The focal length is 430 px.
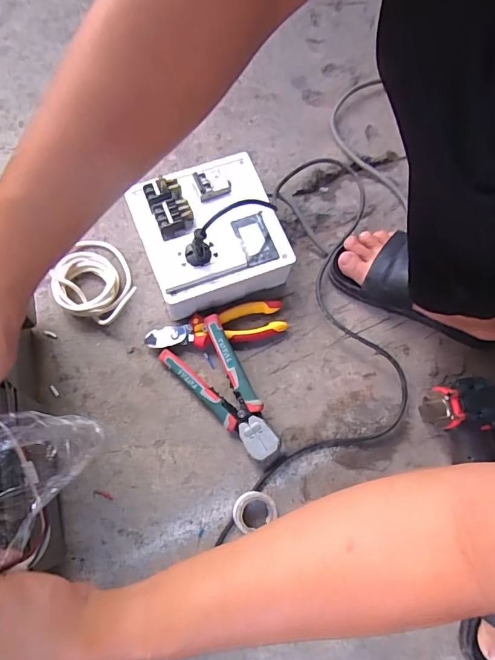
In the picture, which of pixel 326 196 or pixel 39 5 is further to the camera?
pixel 39 5

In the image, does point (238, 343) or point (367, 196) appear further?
point (367, 196)

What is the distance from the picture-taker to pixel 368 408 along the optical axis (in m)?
0.610

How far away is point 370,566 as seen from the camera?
0.252 meters

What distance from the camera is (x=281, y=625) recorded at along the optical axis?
250mm

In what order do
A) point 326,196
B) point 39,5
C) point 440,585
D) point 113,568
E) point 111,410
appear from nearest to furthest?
1. point 440,585
2. point 113,568
3. point 111,410
4. point 326,196
5. point 39,5

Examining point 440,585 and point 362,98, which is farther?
point 362,98

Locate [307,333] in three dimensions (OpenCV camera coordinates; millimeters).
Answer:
(88, 10, 645)

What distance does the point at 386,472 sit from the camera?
58.5cm

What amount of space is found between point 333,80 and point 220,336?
0.539m

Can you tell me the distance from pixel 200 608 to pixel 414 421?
443mm

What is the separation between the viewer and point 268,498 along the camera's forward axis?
54.0 centimetres

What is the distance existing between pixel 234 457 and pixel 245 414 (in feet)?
0.203

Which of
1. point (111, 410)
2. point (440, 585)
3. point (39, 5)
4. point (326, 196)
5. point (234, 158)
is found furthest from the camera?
point (39, 5)

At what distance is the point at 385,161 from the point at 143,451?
1.999ft

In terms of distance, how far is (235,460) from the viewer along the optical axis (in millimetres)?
568

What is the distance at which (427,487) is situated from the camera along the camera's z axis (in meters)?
0.279

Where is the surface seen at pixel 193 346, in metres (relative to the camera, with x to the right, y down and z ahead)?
(-0.080, 0.027, 0.618)

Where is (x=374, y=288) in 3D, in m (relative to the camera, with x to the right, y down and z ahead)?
(0.182, -0.054, 0.645)

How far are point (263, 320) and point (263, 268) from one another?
81 millimetres

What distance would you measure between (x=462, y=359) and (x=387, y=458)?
188mm

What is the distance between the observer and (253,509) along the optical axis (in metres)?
0.538

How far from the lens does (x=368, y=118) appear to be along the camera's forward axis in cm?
80.3
